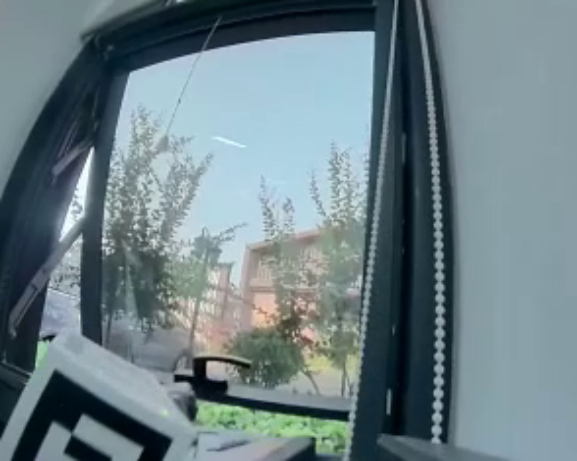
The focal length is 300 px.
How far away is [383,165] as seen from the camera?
1.066 ft

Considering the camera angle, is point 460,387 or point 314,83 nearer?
point 460,387

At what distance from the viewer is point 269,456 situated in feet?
0.250

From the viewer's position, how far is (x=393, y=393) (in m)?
0.232

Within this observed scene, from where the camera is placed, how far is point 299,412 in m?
0.459

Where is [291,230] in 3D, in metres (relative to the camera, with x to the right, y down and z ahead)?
(0.005, 0.000, 0.541)

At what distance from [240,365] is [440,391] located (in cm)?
41.5

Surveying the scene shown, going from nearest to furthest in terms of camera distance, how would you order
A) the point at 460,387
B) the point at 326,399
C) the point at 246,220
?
the point at 460,387 < the point at 326,399 < the point at 246,220

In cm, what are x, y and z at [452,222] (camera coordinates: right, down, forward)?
(14.6, -1.2, 24.4)

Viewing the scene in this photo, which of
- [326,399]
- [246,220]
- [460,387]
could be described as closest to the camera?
[460,387]

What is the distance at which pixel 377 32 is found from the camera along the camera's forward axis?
44.0 centimetres

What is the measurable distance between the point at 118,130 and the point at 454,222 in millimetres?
795

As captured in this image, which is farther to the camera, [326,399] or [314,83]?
[314,83]

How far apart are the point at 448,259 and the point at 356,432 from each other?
0.589 ft

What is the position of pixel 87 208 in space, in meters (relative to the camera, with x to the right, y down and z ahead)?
(-0.482, -0.066, 0.677)

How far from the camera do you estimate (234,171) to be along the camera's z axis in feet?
1.977

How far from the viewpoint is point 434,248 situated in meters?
0.240

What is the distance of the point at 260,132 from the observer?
23.74 inches

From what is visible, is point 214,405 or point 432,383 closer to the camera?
point 432,383

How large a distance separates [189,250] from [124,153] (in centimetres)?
32.0

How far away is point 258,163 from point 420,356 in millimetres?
476

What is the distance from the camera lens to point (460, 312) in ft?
0.668

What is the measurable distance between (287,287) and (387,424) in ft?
1.062
